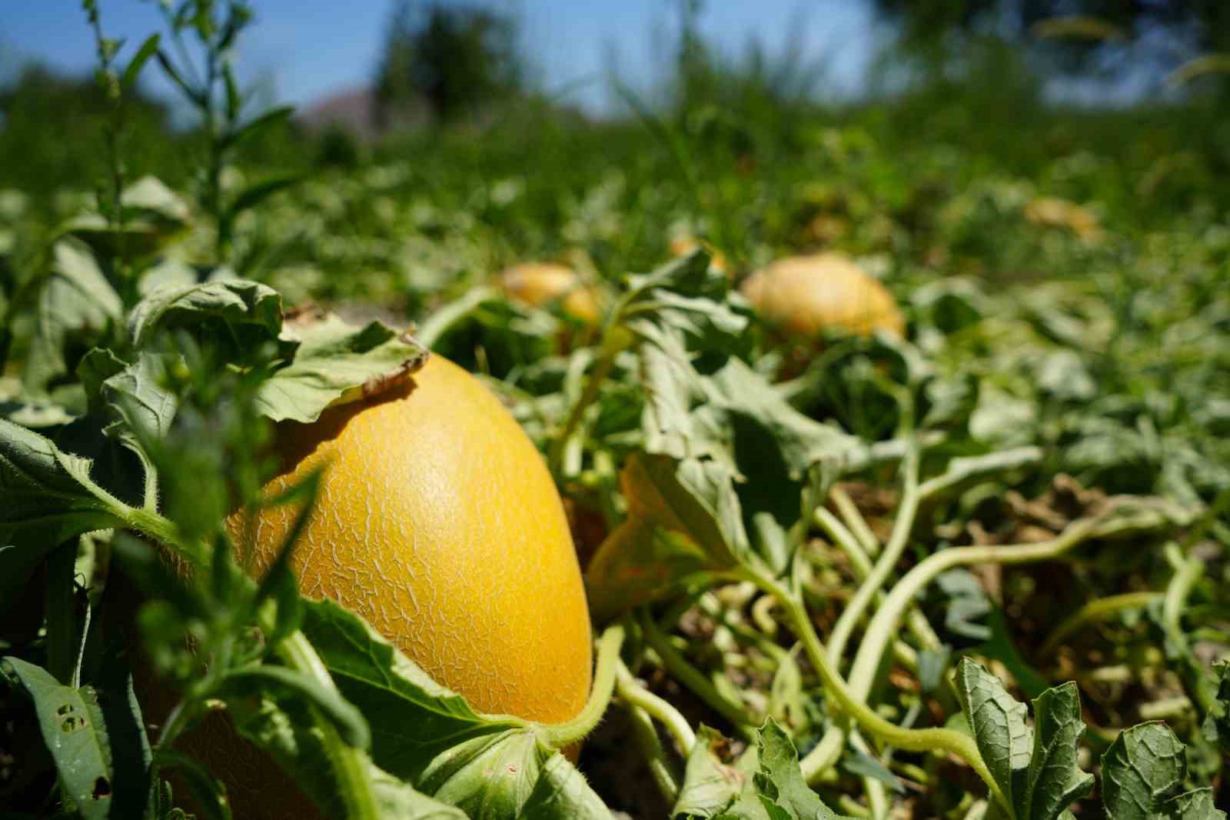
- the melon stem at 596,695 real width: 0.01 m
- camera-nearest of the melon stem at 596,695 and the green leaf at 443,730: the green leaf
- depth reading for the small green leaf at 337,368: 0.50 m
